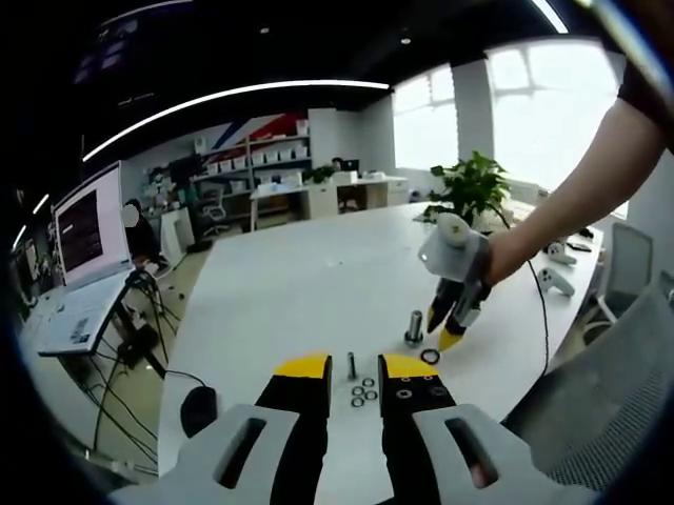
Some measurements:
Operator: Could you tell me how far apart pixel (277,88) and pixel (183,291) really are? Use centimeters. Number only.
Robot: 443.9
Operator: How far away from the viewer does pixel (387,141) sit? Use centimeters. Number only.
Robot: 414.3
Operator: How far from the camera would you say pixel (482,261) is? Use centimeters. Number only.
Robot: 23.4
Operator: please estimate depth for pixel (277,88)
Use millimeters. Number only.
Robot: 3670
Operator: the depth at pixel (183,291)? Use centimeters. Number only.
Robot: 203.6
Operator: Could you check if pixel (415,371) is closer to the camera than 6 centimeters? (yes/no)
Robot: No
